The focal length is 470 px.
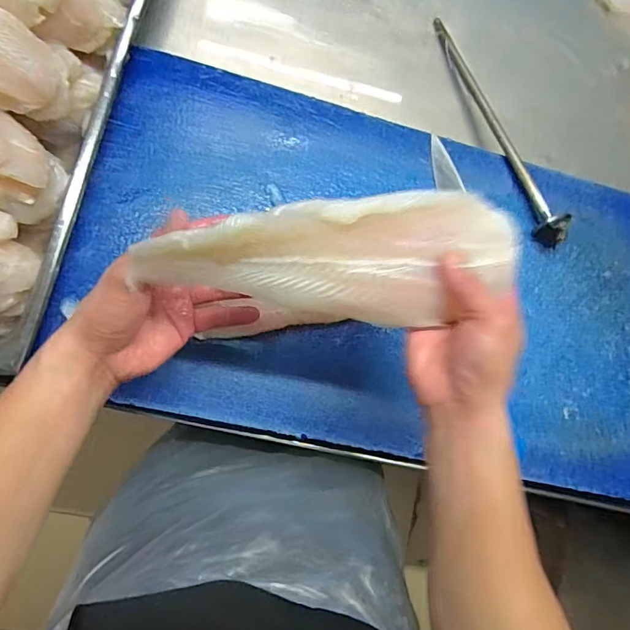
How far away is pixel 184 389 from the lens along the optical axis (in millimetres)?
463

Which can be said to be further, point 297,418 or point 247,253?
point 297,418

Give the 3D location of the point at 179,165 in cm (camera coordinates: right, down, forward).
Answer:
(-14.4, -15.8, 49.5)

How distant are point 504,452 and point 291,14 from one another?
0.543 metres

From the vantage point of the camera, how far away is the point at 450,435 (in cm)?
33.6

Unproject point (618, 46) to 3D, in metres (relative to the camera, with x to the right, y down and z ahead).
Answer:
(0.415, -0.368, 0.641)

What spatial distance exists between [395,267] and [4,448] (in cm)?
29.2

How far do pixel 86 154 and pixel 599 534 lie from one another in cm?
97.6

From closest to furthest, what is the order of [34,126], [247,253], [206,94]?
[247,253] → [34,126] → [206,94]

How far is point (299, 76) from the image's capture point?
0.559 m

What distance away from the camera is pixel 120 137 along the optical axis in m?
0.476

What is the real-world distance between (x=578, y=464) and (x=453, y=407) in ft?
0.953

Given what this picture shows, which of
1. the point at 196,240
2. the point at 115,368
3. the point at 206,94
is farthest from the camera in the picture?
the point at 206,94

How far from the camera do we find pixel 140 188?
1.571 feet

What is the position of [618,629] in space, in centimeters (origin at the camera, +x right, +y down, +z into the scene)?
(49.6, 51.4, 76.4)

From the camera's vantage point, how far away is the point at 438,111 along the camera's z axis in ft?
1.908

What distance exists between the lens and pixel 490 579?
0.317 metres

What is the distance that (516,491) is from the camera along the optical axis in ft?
1.092

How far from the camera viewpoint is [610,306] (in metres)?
0.563

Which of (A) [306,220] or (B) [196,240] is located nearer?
(B) [196,240]

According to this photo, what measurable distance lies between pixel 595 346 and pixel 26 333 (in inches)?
23.92

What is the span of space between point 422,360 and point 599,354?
0.323 metres
